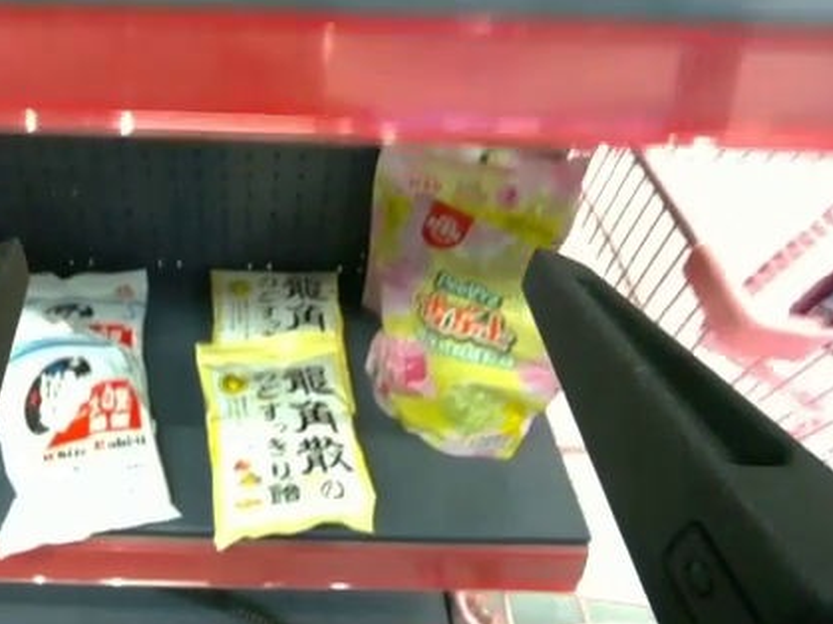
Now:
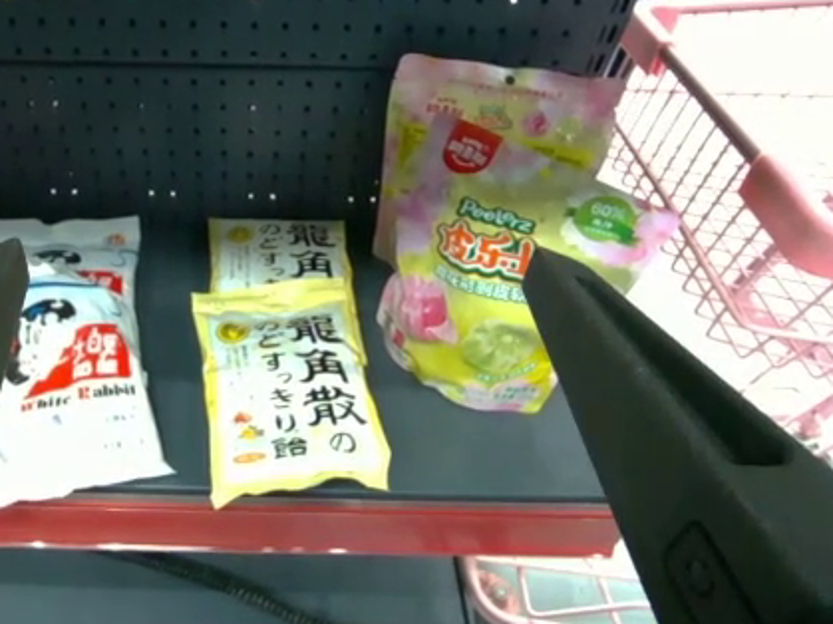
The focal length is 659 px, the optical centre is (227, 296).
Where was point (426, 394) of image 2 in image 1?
[410, 440]
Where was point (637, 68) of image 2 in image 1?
[602, 143]
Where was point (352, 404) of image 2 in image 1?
[341, 453]
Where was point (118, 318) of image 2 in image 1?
[128, 373]
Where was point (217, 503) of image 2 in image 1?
[220, 545]
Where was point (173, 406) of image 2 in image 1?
[179, 451]
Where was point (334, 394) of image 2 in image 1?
[325, 443]
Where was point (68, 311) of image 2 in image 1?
[84, 368]
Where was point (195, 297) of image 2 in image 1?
[199, 347]
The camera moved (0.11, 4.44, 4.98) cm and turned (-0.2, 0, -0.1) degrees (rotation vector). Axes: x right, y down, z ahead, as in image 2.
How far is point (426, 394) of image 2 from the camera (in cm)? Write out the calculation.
In image 1: (410, 440)
Lens distortion: small
Corrected for the turn = (410, 440) rotated by (0.2, 0, 0.1) degrees = (410, 438)
Parallax in y = 438 - 394 = 44 px
Pixels from centre = 438 - 296 = 142 px
Depth = (focal length * move down - pixels from centre * move ahead) / parallax = (659 * 4.44 - 142 * 4.98) / 44 = (2925.96 - 707.16) / 44 = 2218.8 / 44 = 50.4 cm
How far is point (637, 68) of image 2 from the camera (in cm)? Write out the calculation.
In image 1: (602, 143)
Lens distortion: small
Corrected for the turn = (602, 143) rotated by (0.2, 0, 0.1) degrees = (603, 141)
Parallax in y = 141 - 68 = 73 px
Pixels from centre = 141 - 296 = -155 px
Depth = (focal length * move down - pixels from centre * move ahead) / parallax = (659 * 4.44 - (-155) * 4.98) / 73 = (2925.96 - (-771.9)) / 73 = 3697.86 / 73 = 50.7 cm
